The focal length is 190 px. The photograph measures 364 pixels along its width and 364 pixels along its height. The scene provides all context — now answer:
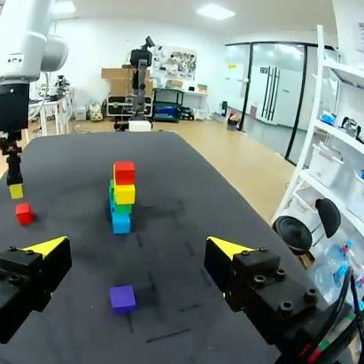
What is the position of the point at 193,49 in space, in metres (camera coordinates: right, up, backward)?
(0.451, 3.272, -3.822)

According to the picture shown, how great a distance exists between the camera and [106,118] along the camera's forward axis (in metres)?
3.69

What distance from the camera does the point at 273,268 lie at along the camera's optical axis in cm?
7.4

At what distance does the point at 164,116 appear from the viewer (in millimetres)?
3942

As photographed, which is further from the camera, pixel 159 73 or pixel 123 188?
pixel 159 73

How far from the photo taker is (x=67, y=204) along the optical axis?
1.146ft

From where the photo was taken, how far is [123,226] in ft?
1.03

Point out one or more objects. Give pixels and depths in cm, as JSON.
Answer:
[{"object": "purple cube", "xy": [122, 298], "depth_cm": 19.2}]

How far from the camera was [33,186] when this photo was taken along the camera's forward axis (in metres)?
0.37

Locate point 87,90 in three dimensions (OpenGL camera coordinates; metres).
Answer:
(-2.030, 2.055, -3.419)

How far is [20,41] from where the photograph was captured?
131mm

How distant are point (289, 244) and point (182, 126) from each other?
3.36 m

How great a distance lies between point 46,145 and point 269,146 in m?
4.01

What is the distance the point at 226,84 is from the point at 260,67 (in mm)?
1222

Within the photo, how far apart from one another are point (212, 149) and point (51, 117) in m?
3.29

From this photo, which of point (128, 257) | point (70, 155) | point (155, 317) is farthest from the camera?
point (70, 155)

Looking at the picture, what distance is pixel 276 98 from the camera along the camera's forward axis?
333.2 cm

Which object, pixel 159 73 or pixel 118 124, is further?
pixel 159 73
